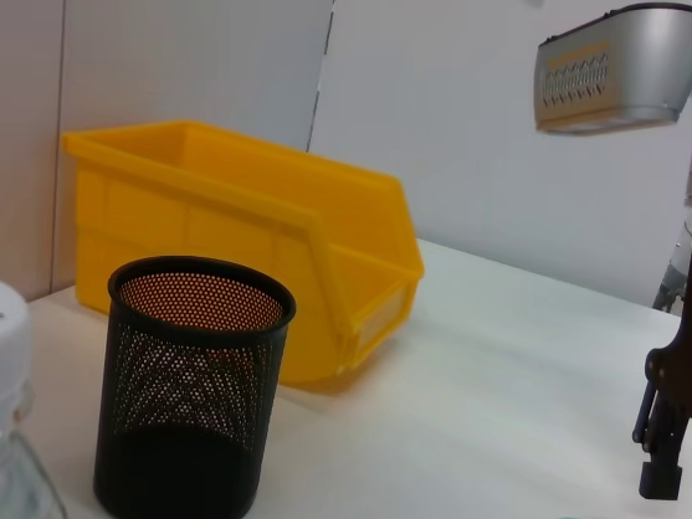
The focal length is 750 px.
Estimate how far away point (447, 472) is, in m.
0.419
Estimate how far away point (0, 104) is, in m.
0.449
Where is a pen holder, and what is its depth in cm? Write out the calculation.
Pixel: (175, 400)
Endpoints: (102, 390), (271, 402)
Span in pixels = √((271 − 102)² + (402 − 390)²) = 169 px
True span ≈ 7.4 cm
Distance = focal length × true span / span in pixels = 750 × 7.4 / 169 = 32.8 cm
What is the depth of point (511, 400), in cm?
51.1
